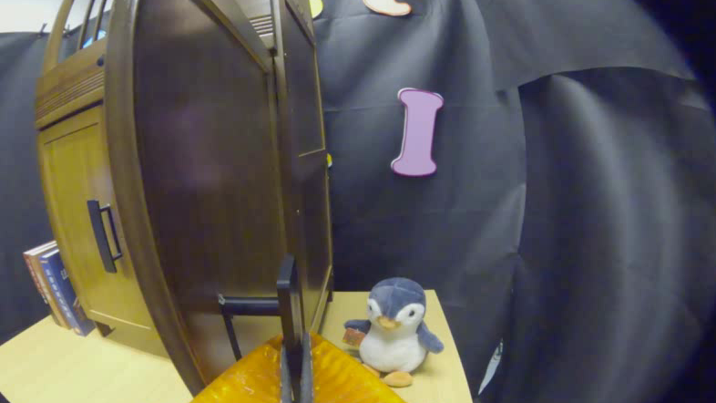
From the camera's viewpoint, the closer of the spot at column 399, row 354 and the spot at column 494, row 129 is the spot at column 399, row 354.
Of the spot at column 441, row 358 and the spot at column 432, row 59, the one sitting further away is the spot at column 432, row 59.
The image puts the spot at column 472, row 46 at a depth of 263 mm.
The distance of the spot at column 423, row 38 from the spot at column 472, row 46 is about 59 mm.
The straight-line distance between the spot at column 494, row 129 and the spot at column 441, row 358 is 251 mm.
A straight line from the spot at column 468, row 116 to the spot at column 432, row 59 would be 75 mm long.
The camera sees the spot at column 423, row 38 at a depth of 259 mm.
